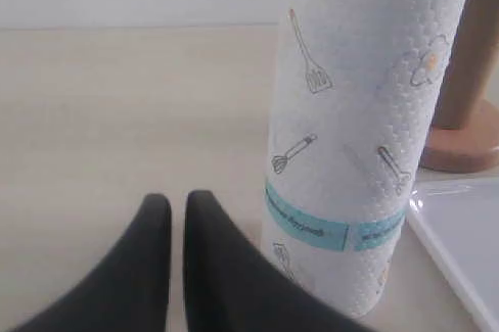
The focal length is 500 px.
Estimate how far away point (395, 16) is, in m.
0.201
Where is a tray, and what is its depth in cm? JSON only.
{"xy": [477, 252], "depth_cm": 34.5}
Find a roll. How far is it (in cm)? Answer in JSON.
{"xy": [364, 99], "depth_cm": 22.1}
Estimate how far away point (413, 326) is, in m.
0.300
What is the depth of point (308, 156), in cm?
24.9
